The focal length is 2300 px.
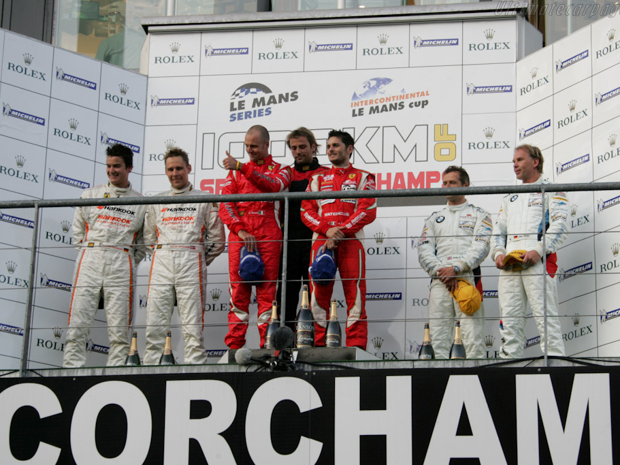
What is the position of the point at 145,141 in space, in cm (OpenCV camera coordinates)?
(-151, -84, 2119)

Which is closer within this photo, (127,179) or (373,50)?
(127,179)

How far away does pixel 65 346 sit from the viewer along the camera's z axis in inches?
647

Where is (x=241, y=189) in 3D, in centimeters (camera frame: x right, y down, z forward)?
(-49, -31, 1671)

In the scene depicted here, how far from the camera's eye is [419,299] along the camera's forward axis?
62.5 feet

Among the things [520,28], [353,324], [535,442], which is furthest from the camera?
[520,28]

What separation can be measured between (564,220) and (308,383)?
3301mm

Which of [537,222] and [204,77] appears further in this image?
[204,77]

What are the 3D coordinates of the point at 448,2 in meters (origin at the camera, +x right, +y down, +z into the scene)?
(1.27, -2.10, 21.01)

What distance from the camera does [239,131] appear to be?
20893 millimetres

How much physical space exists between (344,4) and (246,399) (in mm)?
8497

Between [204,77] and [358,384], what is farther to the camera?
[204,77]

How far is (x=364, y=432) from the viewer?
13147 mm

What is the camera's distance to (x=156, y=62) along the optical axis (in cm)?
2157

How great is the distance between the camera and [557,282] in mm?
18477

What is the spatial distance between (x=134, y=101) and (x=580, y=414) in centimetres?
927

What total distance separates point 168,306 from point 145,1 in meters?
6.22

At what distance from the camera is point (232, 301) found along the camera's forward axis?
624 inches

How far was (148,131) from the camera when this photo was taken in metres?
21.2

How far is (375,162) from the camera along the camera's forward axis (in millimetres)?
20279

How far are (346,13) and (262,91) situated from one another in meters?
1.04

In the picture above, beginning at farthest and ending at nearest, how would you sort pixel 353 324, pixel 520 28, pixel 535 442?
pixel 520 28
pixel 353 324
pixel 535 442

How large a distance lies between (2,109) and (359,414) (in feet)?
24.6
